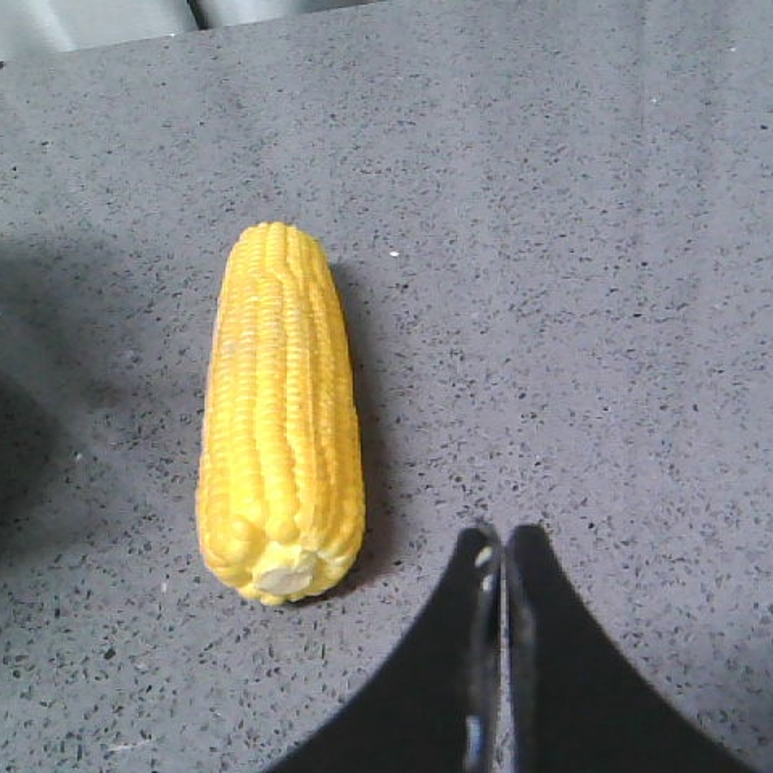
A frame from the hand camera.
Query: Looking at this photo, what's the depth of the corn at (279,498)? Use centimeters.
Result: Approximately 22.7 cm.
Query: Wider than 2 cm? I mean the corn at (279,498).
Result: Yes.
